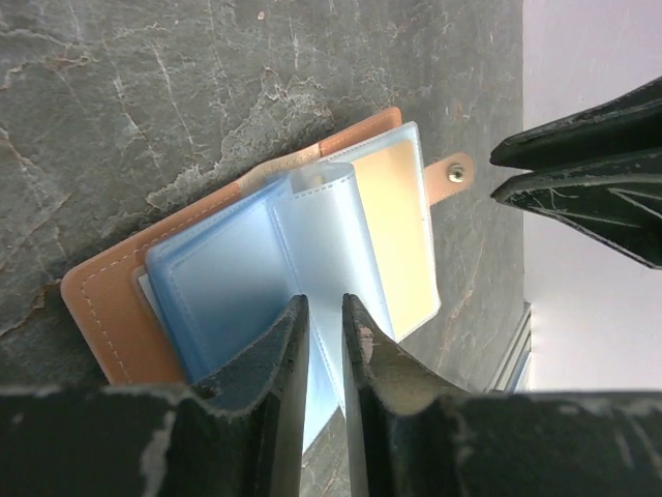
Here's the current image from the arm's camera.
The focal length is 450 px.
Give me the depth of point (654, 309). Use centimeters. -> 55.1
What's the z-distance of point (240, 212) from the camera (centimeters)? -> 13.2
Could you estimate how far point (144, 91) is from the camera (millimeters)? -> 115
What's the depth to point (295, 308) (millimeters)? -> 127
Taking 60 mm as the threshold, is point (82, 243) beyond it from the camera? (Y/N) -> Y
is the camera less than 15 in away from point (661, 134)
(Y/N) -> Y
